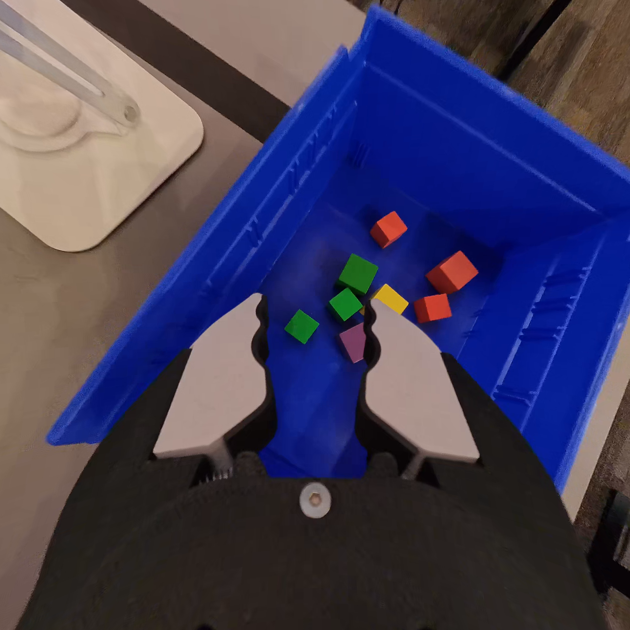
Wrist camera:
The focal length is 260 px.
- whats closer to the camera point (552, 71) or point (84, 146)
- point (84, 146)
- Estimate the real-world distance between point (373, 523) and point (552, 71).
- about 85.5 inches
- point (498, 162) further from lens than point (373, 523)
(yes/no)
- yes
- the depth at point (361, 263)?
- about 8.4 inches
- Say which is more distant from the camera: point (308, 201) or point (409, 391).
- point (308, 201)
